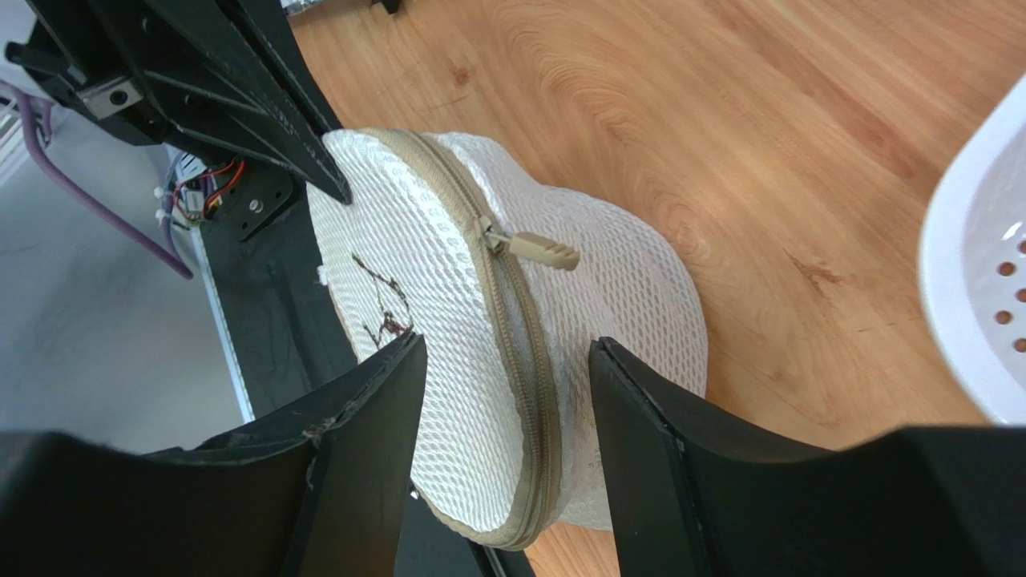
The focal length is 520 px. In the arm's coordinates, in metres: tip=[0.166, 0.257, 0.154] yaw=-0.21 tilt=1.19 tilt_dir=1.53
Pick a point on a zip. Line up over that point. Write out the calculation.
Zip: at (500, 245)
Going straight down, the gripper lands at: (504, 346)
Gap right in the image: about 0.009 m
Gap up in the image: about 0.022 m
Image right, in the arm's axes = (cos(yaw), sin(yaw)) = (cos(-0.21), sin(-0.21)) = (0.978, -0.208)
Image up, in the arm's axes = (-sin(yaw), cos(yaw)) = (0.208, 0.978)
Move = gap right * image right + gap up * image up = 0.009 * (0.978, -0.208) + 0.022 * (0.208, 0.978) = (0.013, 0.020) m
Goal = tip + move = (0.166, 0.257) + (0.013, 0.020) = (0.179, 0.277) m
Distance to move = sqrt(0.013^2 + 0.020^2) = 0.024 m
Lined up to begin with (within 0.02 m)? 0.024 >= 0.02, so no
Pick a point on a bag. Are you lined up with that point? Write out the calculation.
Bag: at (454, 243)
Going straight down, the gripper lands at: (504, 346)
Gap right in the image: about -0.005 m
Gap up in the image: about 0.025 m
Image right, in the arm's axes = (cos(yaw), sin(yaw)) = (cos(-0.21), sin(-0.21)) = (0.978, -0.208)
Image up, in the arm's axes = (-sin(yaw), cos(yaw)) = (0.208, 0.978)
Move = gap right * image right + gap up * image up = -0.005 * (0.978, -0.208) + 0.025 * (0.208, 0.978) = (0.000, 0.025) m
Goal = tip + move = (0.166, 0.257) + (0.000, 0.025) = (0.166, 0.282) m
Distance to move = sqrt(0.000^2 + 0.025^2) = 0.025 m
Lined up (within 0.02 m)? 0.025 >= 0.02, so no
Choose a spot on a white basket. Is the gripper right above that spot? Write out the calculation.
White basket: at (971, 225)
Going straight down, the gripper lands at: (504, 346)
Gap right in the image: about 0.134 m
Gap up in the image: about 0.038 m
Image right, in the arm's axes = (cos(yaw), sin(yaw)) = (cos(-0.21), sin(-0.21)) = (0.978, -0.208)
Image up, in the arm's axes = (-sin(yaw), cos(yaw)) = (0.208, 0.978)
Move = gap right * image right + gap up * image up = 0.134 * (0.978, -0.208) + 0.038 * (0.208, 0.978) = (0.139, 0.009) m
Goal = tip + move = (0.166, 0.257) + (0.139, 0.009) = (0.305, 0.266) m
Distance to move = sqrt(0.139^2 + 0.009^2) = 0.139 m
Lined up (within 0.02 m)? 0.139 >= 0.02, so no
